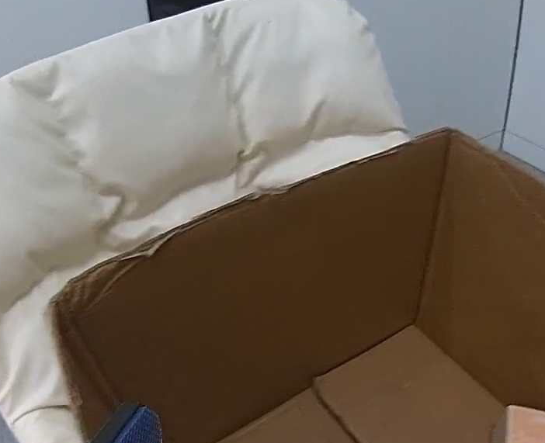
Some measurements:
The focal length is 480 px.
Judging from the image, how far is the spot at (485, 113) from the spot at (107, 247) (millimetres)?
~1355 millimetres
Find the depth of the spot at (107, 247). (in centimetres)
~41.8 centimetres
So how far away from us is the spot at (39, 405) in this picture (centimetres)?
~31.3 centimetres
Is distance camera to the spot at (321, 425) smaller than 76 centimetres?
Yes
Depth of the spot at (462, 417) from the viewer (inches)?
~14.3 inches
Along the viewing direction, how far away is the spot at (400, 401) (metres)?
~0.383 metres
